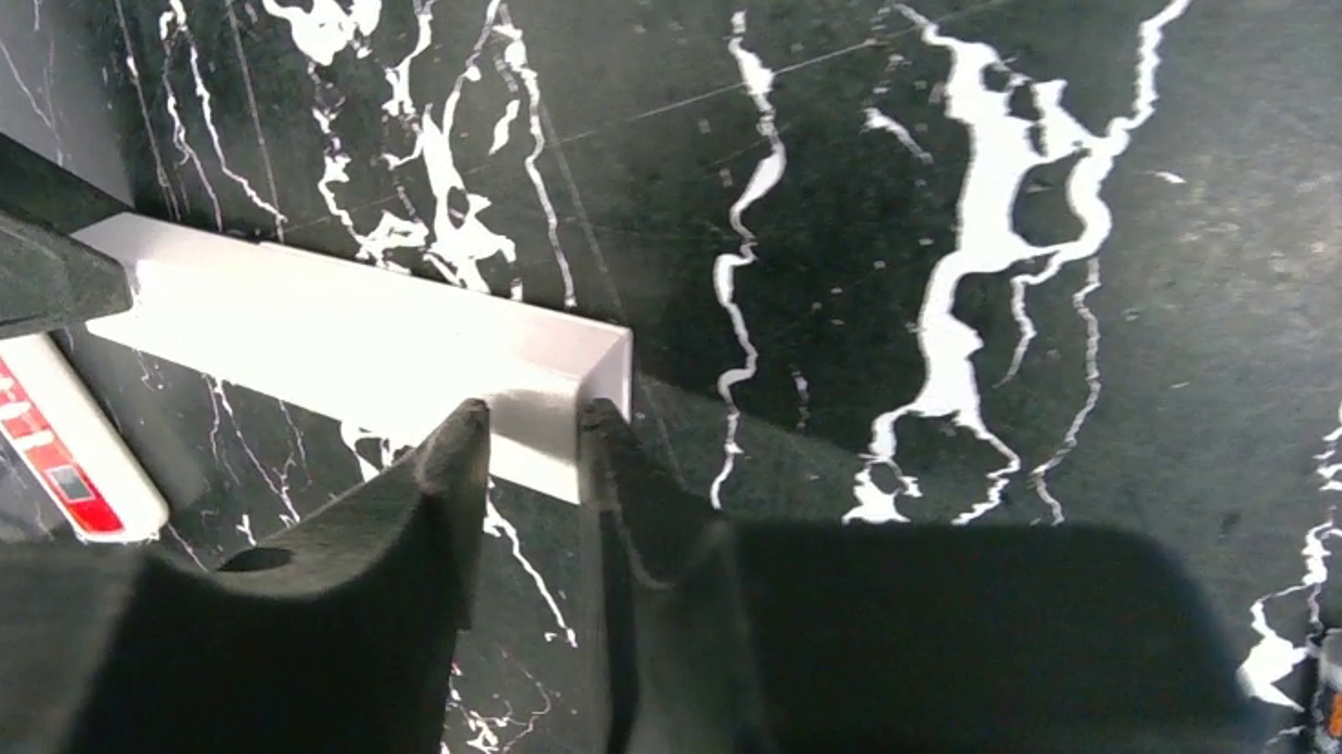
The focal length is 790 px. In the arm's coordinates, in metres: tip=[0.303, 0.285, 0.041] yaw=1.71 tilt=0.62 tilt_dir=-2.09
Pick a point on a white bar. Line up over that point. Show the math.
White bar: pixel (373, 344)
Going straight down, the gripper lands at: (529, 417)
Error right in the picture ~ -0.037 m
Error up in the picture ~ 0.005 m
Picture right, in the arm's axes = (cos(yaw), sin(yaw)) = (cos(1.71), sin(1.71)) = (-0.139, 0.990)
Picture up, in the arm's axes = (-sin(yaw), cos(yaw)) = (-0.990, -0.139)
Move = error right * picture right + error up * picture up = -0.037 * (-0.139, 0.990) + 0.005 * (-0.990, -0.139) = (0.000, -0.037) m
Target = tip + move = (0.303, 0.285) + (0.000, -0.037) = (0.303, 0.248) m
Distance to move = sqrt(0.000**2 + (-0.037)**2) = 0.037 m
Lined up before moving (within 0.02 m)? 0.037 >= 0.02, so no
